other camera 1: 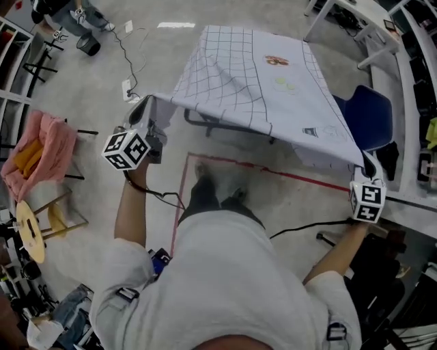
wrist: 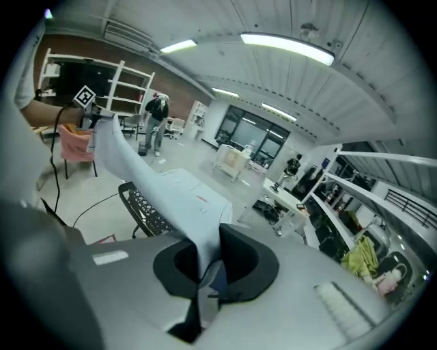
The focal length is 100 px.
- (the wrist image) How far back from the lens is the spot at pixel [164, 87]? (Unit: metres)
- 2.87 m.
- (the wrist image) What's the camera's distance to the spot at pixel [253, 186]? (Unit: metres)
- 3.24 m.
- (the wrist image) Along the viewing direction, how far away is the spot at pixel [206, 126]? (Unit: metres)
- 5.58 m.
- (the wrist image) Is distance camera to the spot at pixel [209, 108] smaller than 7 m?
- Yes.
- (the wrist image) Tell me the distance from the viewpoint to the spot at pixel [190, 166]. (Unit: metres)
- 2.57 m.
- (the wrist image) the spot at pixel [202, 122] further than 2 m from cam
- Yes.
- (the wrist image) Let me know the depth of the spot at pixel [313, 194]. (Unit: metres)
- 1.40 m.
